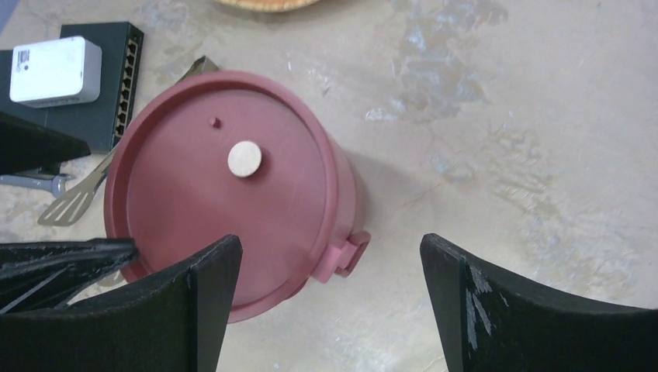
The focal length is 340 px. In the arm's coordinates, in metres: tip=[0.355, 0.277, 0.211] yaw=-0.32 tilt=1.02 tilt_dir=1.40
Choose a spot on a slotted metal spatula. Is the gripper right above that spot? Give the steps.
Slotted metal spatula: pixel (69, 203)
Going straight down, the gripper lands at: (374, 276)
Gap right in the image: about -0.371 m
Gap up in the image: about 0.089 m
Image right, in the arm's axes = (cos(yaw), sin(yaw)) = (cos(-0.32), sin(-0.32)) = (0.949, -0.315)
Image up, in the arm's axes = (-sin(yaw), cos(yaw)) = (0.315, 0.949)
Move = gap right * image right + gap up * image up = -0.371 * (0.949, -0.315) + 0.089 * (0.315, 0.949) = (-0.324, 0.201) m
Goal = tip + move = (0.355, 0.277) + (-0.324, 0.201) = (0.031, 0.478) m
Length of the move = sqrt((-0.324)^2 + 0.201^2) = 0.381 m
Lined up (within 0.02 m)? 0.381 >= 0.02, so no
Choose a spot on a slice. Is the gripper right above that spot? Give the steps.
Slice: pixel (245, 159)
Going straight down, the gripper lands at: (374, 276)
Gap right in the image: about -0.055 m
Gap up in the image: about 0.064 m
Image right, in the arm's axes = (cos(yaw), sin(yaw)) = (cos(-0.32), sin(-0.32)) = (0.949, -0.315)
Image up, in the arm's axes = (-sin(yaw), cos(yaw)) = (0.315, 0.949)
Move = gap right * image right + gap up * image up = -0.055 * (0.949, -0.315) + 0.064 * (0.315, 0.949) = (-0.032, 0.078) m
Goal = tip + move = (0.355, 0.277) + (-0.032, 0.078) = (0.323, 0.355) m
Length of the move = sqrt((-0.032)^2 + 0.078^2) = 0.084 m
Lined up (within 0.02 m)? 0.084 >= 0.02, so no
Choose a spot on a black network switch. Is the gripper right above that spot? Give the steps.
Black network switch: pixel (105, 95)
Going straight down, the gripper lands at: (374, 276)
Gap right in the image: about -0.315 m
Gap up in the image: about 0.214 m
Image right, in the arm's axes = (cos(yaw), sin(yaw)) = (cos(-0.32), sin(-0.32)) = (0.949, -0.315)
Image up, in the arm's axes = (-sin(yaw), cos(yaw)) = (0.315, 0.949)
Move = gap right * image right + gap up * image up = -0.315 * (0.949, -0.315) + 0.214 * (0.315, 0.949) = (-0.232, 0.302) m
Goal = tip + move = (0.355, 0.277) + (-0.232, 0.302) = (0.123, 0.579) m
Length of the move = sqrt((-0.232)^2 + 0.302^2) = 0.381 m
Lined up (within 0.02 m)? 0.381 >= 0.02, so no
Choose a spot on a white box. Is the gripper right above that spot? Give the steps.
White box: pixel (56, 69)
Going straight down, the gripper lands at: (374, 276)
Gap right in the image: about -0.354 m
Gap up in the image: about 0.235 m
Image right, in the arm's axes = (cos(yaw), sin(yaw)) = (cos(-0.32), sin(-0.32)) = (0.949, -0.315)
Image up, in the arm's axes = (-sin(yaw), cos(yaw)) = (0.315, 0.949)
Move = gap right * image right + gap up * image up = -0.354 * (0.949, -0.315) + 0.235 * (0.315, 0.949) = (-0.262, 0.335) m
Goal = tip + move = (0.355, 0.277) + (-0.262, 0.335) = (0.093, 0.612) m
Length of the move = sqrt((-0.262)^2 + 0.335^2) = 0.425 m
Lined up (within 0.02 m)? 0.425 >= 0.02, so no
